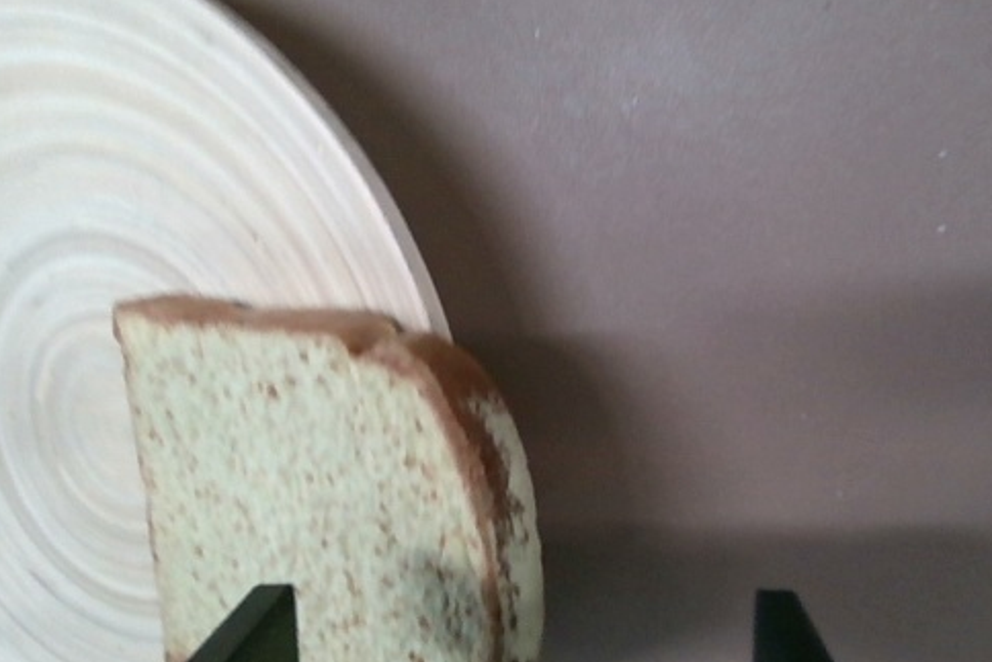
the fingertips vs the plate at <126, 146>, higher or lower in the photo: lower
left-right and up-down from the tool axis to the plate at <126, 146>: 124 mm to the left / 102 mm up
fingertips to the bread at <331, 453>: 61 mm
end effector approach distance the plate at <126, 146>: 82 mm
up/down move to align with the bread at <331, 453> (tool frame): 25 mm up
